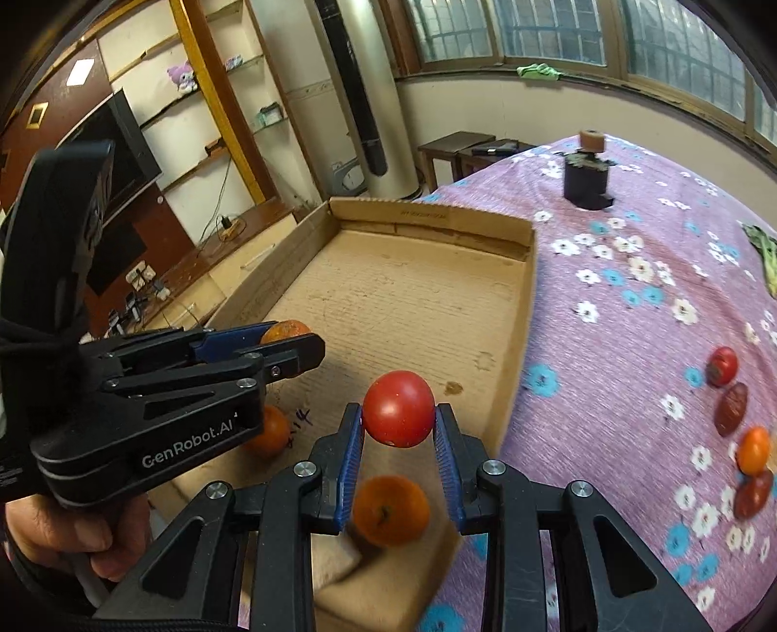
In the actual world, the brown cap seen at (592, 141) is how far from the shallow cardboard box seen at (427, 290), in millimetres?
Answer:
Close to 261mm.
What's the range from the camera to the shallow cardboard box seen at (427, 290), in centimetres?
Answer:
Around 22.9cm.
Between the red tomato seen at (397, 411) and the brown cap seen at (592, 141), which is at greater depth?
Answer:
It's the brown cap.
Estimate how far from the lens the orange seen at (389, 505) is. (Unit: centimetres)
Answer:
About 11.5cm.
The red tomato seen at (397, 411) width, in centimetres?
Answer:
Probably around 2.8cm.
